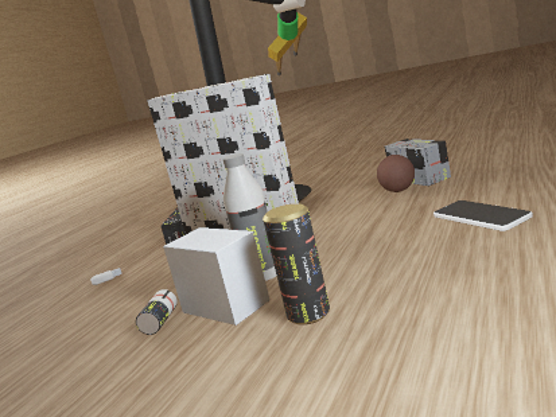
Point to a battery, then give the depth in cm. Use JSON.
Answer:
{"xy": [156, 312], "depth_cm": 67.8}

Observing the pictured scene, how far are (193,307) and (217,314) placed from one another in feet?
0.155

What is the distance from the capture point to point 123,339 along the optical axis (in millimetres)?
690

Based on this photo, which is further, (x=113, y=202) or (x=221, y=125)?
(x=113, y=202)

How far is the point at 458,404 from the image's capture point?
432 millimetres

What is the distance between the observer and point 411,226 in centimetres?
83.2

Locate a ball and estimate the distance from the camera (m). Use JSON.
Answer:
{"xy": [396, 172], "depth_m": 0.982}

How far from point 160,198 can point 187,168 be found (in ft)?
1.866

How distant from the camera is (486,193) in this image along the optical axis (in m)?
0.902

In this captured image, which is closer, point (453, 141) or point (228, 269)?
point (228, 269)

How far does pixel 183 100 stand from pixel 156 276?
29.6 centimetres

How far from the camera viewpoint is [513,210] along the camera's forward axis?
2.546 ft

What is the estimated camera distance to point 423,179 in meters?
1.021

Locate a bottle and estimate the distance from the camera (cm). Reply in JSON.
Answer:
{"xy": [247, 207], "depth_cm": 73.2}

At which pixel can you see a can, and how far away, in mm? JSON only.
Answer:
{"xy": [296, 262], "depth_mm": 589}

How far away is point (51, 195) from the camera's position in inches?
75.93

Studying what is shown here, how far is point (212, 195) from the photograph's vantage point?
3.017 feet

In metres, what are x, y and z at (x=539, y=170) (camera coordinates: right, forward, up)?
(0.485, 0.955, 0.072)

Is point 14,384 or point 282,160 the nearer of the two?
point 14,384

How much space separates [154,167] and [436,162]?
1292 millimetres

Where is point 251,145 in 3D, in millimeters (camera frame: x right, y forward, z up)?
(-44, 848, 102)
